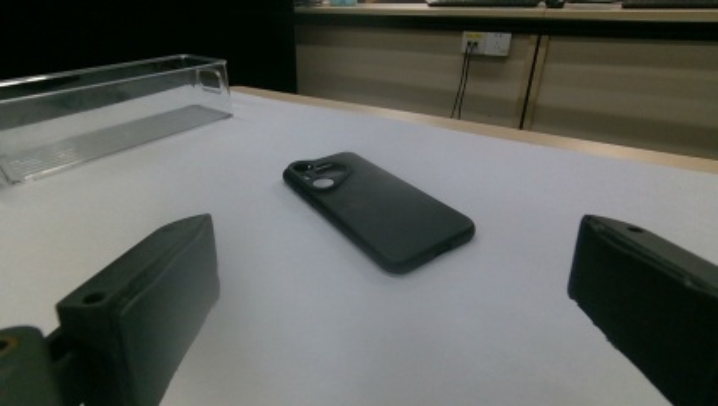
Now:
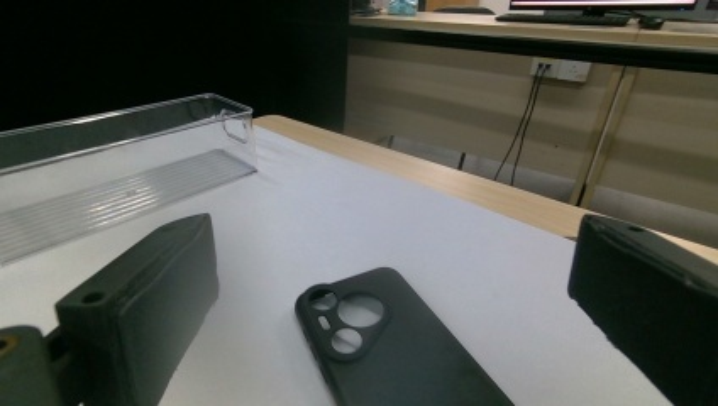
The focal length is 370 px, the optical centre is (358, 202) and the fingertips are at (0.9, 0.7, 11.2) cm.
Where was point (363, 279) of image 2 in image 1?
[332, 158]
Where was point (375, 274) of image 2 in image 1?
[340, 156]
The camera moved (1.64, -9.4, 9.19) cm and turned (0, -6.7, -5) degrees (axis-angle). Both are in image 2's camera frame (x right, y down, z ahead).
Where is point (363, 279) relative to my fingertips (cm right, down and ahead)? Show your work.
Same point in image 1: (332, 158)
Lens distortion: small
With the camera's turn undone = (332, 158) rotated by (0, 6.7, 5) degrees = (379, 158)
Parallax in y = 158 - 279 = -121 px
Pixels from centre = 158 - 202 = -44 px
Depth = (focal length × move down - pixels from centre × move ahead) / parallax = (370 × (-9.4) - (-44) × 9.19) / (-121) = (-3478 - (-404.36)) / (-121) = -3073.64 / (-121) = 25.4 cm
Right of the camera = (x - centre x) × depth / focal length = (363 - 358) × 25.4 / 370 = 0.3 cm
Down from the camera = (y - centre y) × depth / focal length = (279 - 202) × 25.4 / 370 = 5.3 cm
From the fingertips = (right, down, depth) - fingertips = (0.3, 5.3, 25.4) - (0.9, 0.7, 11.2) = (-0.6, 4.6, 14.2) cm
Would closing now pinch that exact spot? no
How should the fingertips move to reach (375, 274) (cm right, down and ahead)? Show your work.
Same point in image 1: (340, 156)
Lens distortion: small
With the camera's turn undone = (340, 156) rotated by (0, 6.7, 5) degrees = (387, 156)
Parallax in y = 156 - 274 = -118 px
Pixels from centre = 156 - 202 = -46 px
Depth = (focal length × move down - pixels from centre × move ahead) / parallax = (370 × (-9.4) - (-46) × 9.19) / (-118) = (-3478 - (-422.74)) / (-118) = -3055.26 / (-118) = 25.9 cm
Right of the camera = (x - centre x) × depth / focal length = (375 - 358) × 25.9 / 370 = 1.2 cm
Down from the camera = (y - centre y) × depth / focal length = (274 - 202) × 25.9 / 370 = 5.0 cm
From the fingertips = (right, down, depth) - fingertips = (1.2, 5.0, 25.9) - (0.9, 0.7, 11.2) = (0.3, 4.3, 14.7) cm
Would closing now pinch that exact spot? no
